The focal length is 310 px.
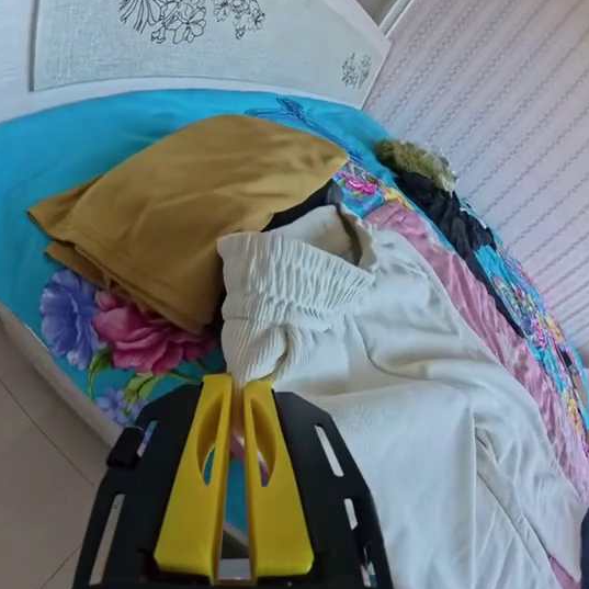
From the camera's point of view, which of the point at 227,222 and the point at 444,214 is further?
the point at 444,214

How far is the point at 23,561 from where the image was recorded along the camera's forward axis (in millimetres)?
413

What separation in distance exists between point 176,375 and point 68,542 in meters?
0.814

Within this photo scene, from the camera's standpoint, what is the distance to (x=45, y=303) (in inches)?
12.93

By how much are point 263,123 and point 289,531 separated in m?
0.563

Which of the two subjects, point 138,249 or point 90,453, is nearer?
point 138,249

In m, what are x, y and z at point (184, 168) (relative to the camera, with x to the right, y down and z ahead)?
(-0.139, -0.176, 0.392)

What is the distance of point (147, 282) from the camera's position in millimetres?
309

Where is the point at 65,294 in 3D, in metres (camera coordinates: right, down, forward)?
(-0.292, -0.016, 0.333)

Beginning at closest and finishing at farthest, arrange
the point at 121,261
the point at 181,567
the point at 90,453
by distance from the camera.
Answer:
the point at 181,567, the point at 121,261, the point at 90,453

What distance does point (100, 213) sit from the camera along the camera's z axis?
34.0 cm

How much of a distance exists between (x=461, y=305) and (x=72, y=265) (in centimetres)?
88.4

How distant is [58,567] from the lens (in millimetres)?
462

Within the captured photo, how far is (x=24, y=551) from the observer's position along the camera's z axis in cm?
43.6

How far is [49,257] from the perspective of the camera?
341 mm

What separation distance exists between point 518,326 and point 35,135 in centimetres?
155.7

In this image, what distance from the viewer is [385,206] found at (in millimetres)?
1008

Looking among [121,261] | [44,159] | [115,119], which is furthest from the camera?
[115,119]

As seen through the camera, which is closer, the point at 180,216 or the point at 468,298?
the point at 180,216

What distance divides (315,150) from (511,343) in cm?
94.9

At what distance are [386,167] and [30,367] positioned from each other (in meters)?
1.680

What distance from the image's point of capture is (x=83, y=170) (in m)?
0.425

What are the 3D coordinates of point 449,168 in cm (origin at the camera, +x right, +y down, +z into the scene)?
(87.3, -74.3, 162.7)
